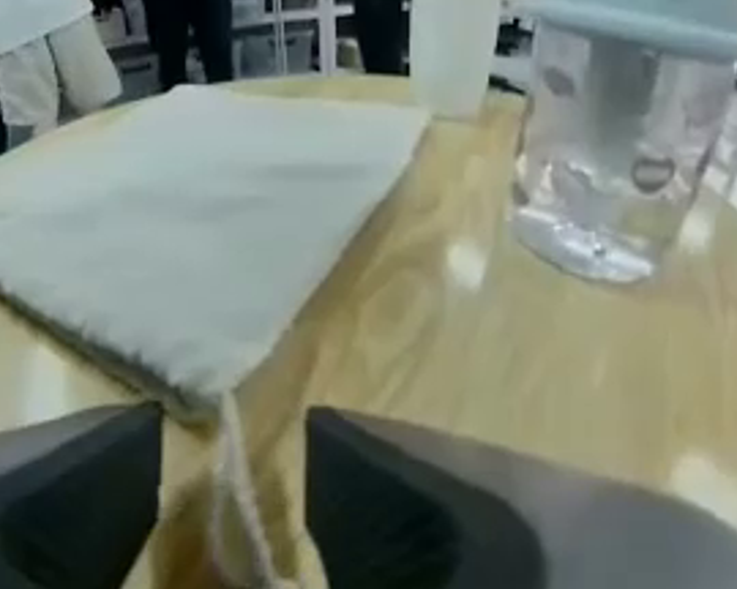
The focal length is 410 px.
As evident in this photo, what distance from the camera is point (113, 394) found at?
0.456ft

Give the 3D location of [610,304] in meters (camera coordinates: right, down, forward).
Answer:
(0.112, 0.008, 0.192)

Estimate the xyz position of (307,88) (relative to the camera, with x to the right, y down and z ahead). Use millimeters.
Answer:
(-60, -229, 419)

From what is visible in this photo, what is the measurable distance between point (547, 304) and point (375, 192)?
0.358ft

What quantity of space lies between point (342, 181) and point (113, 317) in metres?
0.153

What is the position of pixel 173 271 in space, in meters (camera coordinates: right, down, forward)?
(-0.091, -0.009, 0.180)

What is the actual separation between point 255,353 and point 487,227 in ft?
0.477

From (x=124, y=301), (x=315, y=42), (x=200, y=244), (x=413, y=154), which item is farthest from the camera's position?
(x=315, y=42)

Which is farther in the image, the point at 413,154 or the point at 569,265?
the point at 413,154

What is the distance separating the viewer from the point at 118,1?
162.2 cm

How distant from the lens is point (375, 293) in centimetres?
19.0

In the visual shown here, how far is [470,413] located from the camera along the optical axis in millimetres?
151

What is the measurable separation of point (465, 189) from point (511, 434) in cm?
16.1

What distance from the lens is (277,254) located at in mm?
195

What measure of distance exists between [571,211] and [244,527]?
177 mm

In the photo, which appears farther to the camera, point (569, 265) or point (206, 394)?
point (569, 265)

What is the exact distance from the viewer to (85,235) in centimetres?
19.0

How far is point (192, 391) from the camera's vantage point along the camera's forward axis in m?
0.138

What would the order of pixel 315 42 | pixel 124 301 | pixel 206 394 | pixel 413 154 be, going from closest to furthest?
pixel 206 394, pixel 124 301, pixel 413 154, pixel 315 42

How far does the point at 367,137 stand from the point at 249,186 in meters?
0.099

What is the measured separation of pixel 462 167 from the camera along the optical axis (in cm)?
28.2

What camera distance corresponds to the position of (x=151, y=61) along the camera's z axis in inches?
72.32
